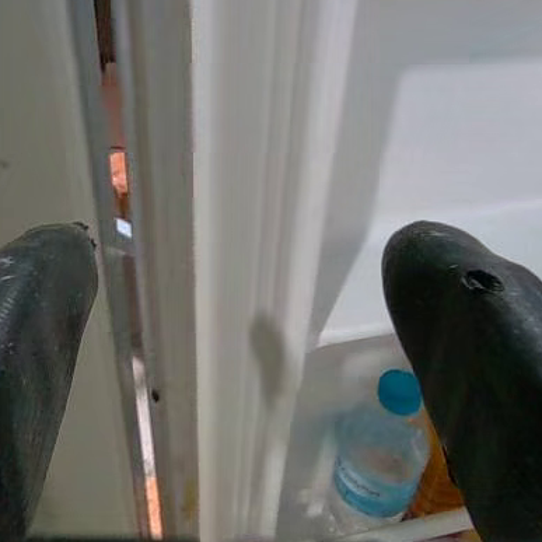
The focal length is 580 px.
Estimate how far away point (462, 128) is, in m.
0.298
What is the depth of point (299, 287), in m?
0.221
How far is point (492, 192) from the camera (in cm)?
32.6
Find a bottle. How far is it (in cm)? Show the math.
Pixel: (383, 440)
Opposite edges: (338, 448), (427, 457)
Apparent size = √((427 − 338)² + (457 − 448)²) = 89 px
Real size ≈ 6.2 cm
Distance = focal length × real size ÷ apparent size = 580 × 6.2 ÷ 89 = 40.4 cm
